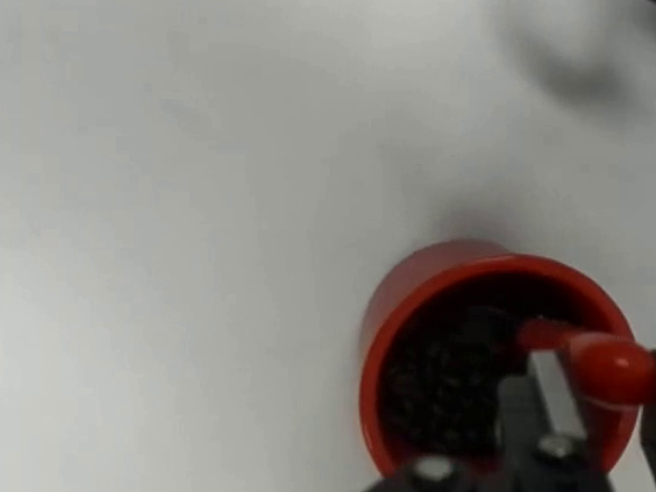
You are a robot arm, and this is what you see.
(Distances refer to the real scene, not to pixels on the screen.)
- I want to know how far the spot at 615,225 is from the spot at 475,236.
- The Euclidean distance from the spot at 615,225 to the spot at 475,236 measures 2.3 inches.
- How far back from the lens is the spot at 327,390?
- The spot at 327,390 is at a depth of 13.8 inches.
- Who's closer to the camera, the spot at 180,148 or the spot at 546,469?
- Of the spot at 180,148 and the spot at 546,469, the shallower in depth is the spot at 546,469.
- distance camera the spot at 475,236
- The spot at 475,236 appears at a camera distance of 13.4 inches.
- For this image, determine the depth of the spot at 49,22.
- Relative to the camera, the spot at 49,22 sits at a depth of 12.8 inches.
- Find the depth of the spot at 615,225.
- The spot at 615,225 lies at roughly 13.5 inches from the camera.
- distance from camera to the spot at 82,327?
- The spot at 82,327 sits 13.5 inches from the camera.
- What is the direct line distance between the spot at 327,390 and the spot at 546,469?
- The spot at 327,390 and the spot at 546,469 are 9.3 inches apart.
